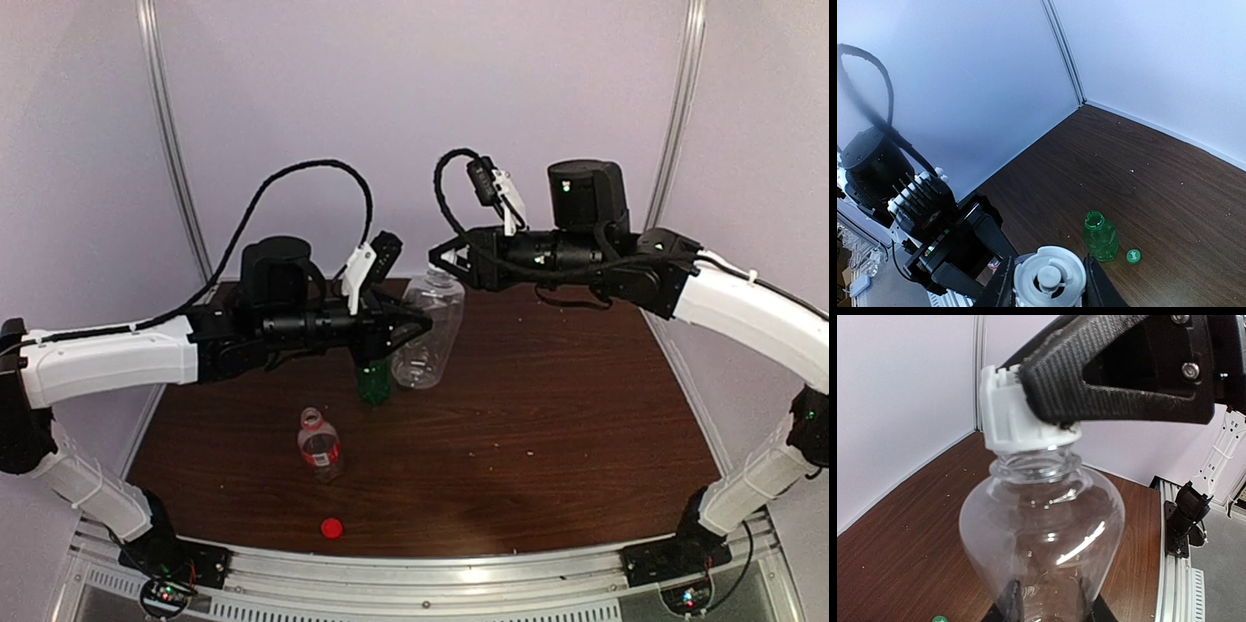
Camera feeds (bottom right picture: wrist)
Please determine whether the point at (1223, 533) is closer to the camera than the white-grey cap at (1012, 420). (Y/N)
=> N.
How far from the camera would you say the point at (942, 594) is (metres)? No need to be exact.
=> About 0.32 metres.
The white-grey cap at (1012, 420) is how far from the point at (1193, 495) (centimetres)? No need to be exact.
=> About 49 centimetres.
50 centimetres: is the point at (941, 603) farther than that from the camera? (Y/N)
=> N.
